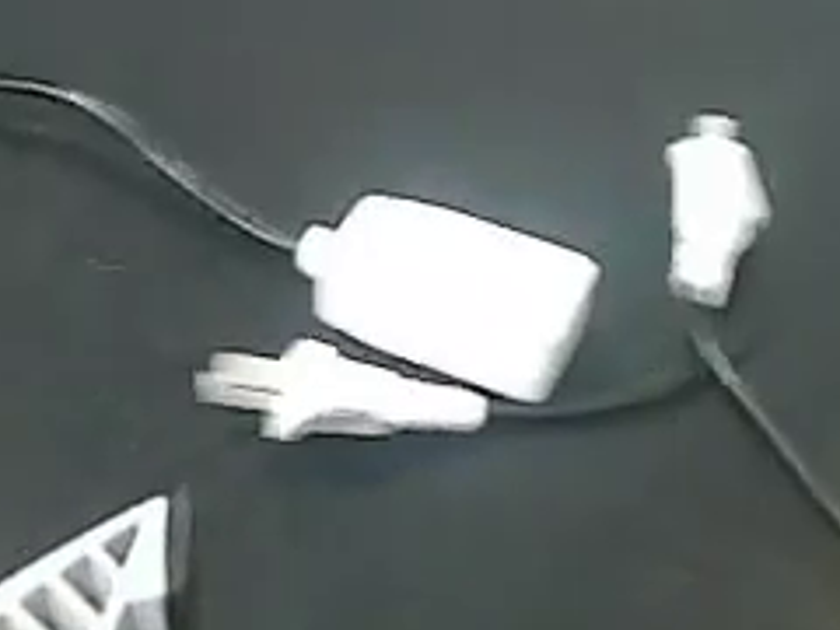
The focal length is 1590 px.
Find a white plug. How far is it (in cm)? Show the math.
Pixel: (722, 204)
Edge pixels: (673, 211), (768, 211)
Apparent size = 768 - 673 = 95 px
Physical size ≈ 2.1 cm
Depth = focal length × physical size / apparent size = 1590 × 2.1 / 95 = 35.1 cm
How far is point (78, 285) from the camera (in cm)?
33.2
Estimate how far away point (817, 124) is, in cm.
40.2
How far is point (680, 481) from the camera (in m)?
0.31
